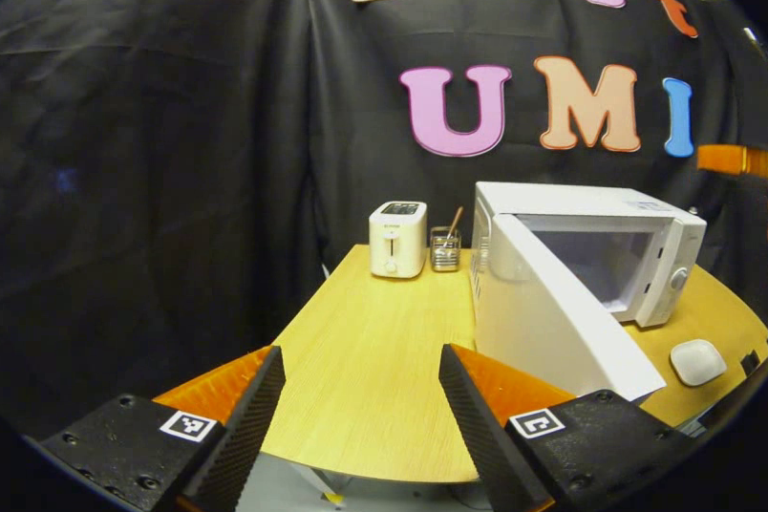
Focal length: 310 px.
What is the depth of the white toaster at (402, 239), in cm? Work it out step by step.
Real span ≈ 12.4 cm
Endpoints: (369, 239), (425, 240)
Span in the image = sqrt((425 - 369)^2 + (240 - 239)^2) = 56 px
Depth = focal length * real span / span in the image = 310 * 12.4 / 56 = 68.6 cm
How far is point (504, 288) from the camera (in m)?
0.307
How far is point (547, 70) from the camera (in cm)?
63.2
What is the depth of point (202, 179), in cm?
54.6
